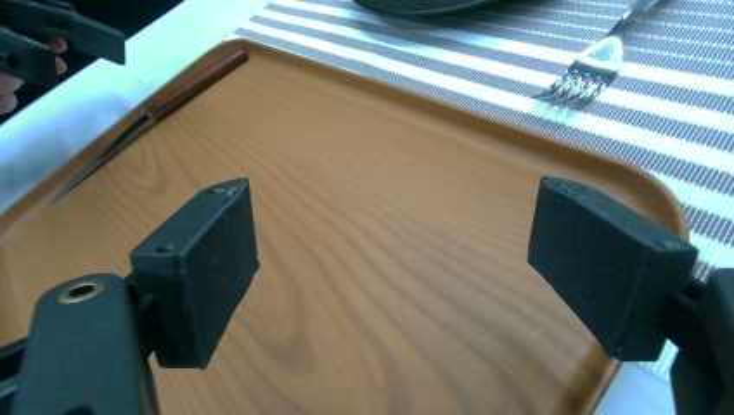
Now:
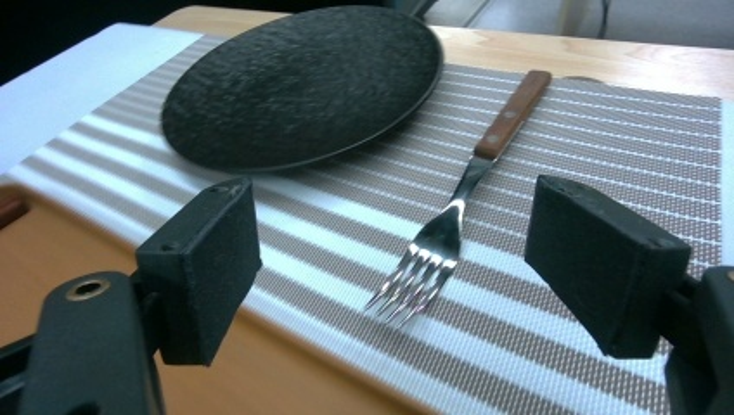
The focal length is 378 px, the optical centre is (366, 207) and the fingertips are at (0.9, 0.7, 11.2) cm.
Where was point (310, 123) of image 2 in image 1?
out of view
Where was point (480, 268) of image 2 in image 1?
[641, 82]
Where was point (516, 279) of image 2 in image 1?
[683, 90]
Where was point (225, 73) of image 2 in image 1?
out of view
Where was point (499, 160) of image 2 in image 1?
[659, 2]
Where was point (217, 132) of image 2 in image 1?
out of view
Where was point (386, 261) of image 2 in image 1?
[546, 79]
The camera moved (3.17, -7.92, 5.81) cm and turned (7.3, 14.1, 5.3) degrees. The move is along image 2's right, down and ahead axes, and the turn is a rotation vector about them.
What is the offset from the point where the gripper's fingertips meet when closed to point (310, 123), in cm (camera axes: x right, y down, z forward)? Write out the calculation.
Match in image 1: out of view, so can't triangulate
Estimated depth ≈ 25.5 cm
Right of the camera = (x − centre x) × depth / focal length = (310 − 366) × 25.5 / 378 = -3.8 cm
Down from the camera = (y − centre y) × depth / focal length = (123 − 207) × 25.5 / 378 = -5.7 cm
From the fingertips = (right, down, depth) − fingertips = (-3.8, -5.7, 25.5) − (0.9, 0.7, 11.2) = (-4.7, -6.4, 14.3) cm
If I closed now, would that point be between the fingertips? no
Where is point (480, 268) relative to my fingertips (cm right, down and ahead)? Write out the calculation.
Match in image 1: (641, 82)
Lens distortion: small
Without the rotation = (641, 82) rotated by (-7.3, -14.1, -5.3) degrees = (504, 129)
Parallax in y = 129 − 268 = -139 px
Pixels from centre = 129 − 207 = -78 px
Depth = (focal length × move down − pixels from centre × move ahead) / parallax = (378 × (-7.92) − (-78) × 5.81) / (-139) = (-2993.76 − (-453.18)) / (-139) = -2540.58 / (-139) = 18.3 cm
Right of the camera = (x − centre x) × depth / focal length = (480 − 366) × 18.3 / 378 = 5.5 cm
Down from the camera = (y − centre y) × depth / focal length = (268 − 207) × 18.3 / 378 = 3.0 cm
From the fingertips = (right, down, depth) − fingertips = (5.5, 3.0, 18.3) − (0.9, 0.7, 11.2) = (4.6, 2.3, 7.1) cm
If I closed now, would that point be between the fingertips? no
